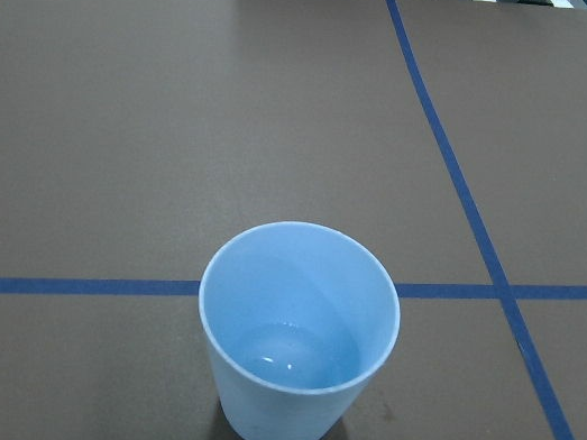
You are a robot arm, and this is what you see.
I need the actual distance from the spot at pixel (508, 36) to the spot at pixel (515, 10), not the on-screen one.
7.0 cm.
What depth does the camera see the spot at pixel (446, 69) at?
48.6 cm.
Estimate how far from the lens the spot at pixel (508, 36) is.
54.4 cm.
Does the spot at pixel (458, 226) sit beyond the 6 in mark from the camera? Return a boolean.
True
